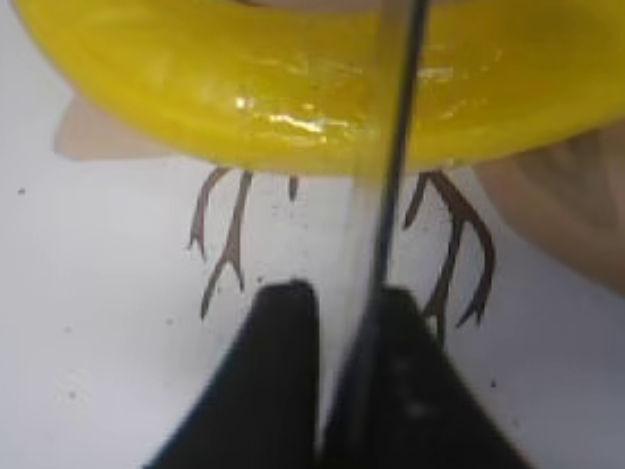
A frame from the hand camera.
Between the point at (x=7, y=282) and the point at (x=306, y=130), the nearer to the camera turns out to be the point at (x=306, y=130).
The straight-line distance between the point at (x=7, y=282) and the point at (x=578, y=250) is 5.1 inches.
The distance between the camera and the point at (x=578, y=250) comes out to 9.8 inches.
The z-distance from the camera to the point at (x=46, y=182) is 10.2 inches.
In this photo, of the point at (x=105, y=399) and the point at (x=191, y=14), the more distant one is the point at (x=105, y=399).
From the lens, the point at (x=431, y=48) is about 8.5 inches away.
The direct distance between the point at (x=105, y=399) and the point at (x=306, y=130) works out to 3.3 inches.
